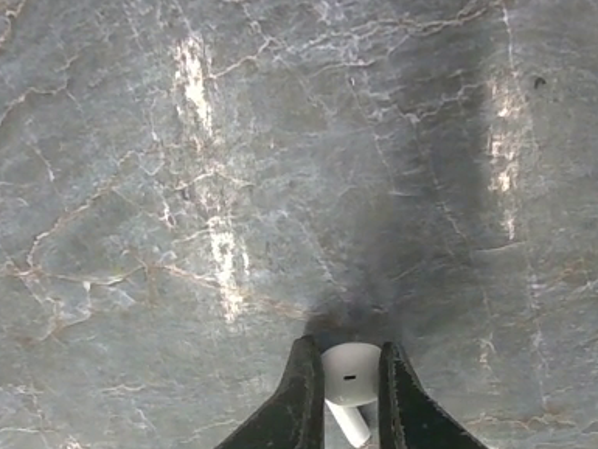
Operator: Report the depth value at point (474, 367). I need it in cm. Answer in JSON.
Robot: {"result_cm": 14.6}
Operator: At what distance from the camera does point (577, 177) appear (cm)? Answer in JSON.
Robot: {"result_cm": 12.7}
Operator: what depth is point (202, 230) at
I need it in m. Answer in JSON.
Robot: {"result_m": 0.146}
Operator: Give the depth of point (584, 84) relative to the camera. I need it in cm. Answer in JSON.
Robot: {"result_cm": 12.0}
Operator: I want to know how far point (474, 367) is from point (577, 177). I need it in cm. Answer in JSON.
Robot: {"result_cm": 5.2}
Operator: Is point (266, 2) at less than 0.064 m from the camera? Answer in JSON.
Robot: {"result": false}
